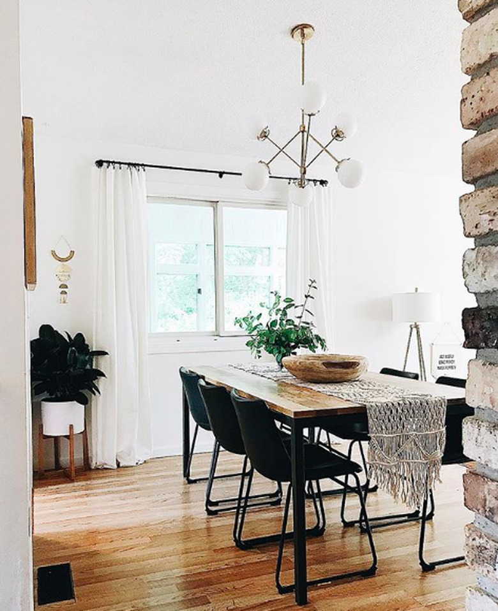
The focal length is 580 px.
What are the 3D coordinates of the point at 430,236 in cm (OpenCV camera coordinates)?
(180, -69, 577)

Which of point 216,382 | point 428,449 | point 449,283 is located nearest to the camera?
point 428,449

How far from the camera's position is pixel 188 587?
2.49 m

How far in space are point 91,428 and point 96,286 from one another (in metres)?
1.08

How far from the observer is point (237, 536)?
3.00 metres

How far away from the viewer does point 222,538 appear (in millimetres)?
2998

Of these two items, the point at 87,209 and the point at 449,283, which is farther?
the point at 449,283

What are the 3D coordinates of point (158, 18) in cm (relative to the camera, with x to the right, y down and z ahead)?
(-42, -134, 272)

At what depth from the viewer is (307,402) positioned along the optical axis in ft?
8.34

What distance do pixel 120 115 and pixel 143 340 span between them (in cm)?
166

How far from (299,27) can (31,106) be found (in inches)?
77.8

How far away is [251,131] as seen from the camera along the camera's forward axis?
3.07m

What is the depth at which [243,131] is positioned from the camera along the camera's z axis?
4398 millimetres

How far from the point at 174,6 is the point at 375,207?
3314 mm

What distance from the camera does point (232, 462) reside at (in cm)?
451

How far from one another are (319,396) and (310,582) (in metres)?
0.80

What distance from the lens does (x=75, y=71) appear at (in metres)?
3.29

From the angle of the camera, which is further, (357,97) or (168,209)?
(168,209)

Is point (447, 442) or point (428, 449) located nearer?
point (428, 449)

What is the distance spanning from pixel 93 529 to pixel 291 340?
4.97 ft

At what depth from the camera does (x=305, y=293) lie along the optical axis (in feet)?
16.7

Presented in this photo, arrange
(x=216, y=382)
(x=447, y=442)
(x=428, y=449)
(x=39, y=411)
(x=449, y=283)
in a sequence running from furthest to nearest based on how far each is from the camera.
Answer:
(x=449, y=283)
(x=39, y=411)
(x=216, y=382)
(x=447, y=442)
(x=428, y=449)

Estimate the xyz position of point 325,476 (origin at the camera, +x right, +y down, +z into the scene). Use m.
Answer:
(0.34, 0.77, 2.63)
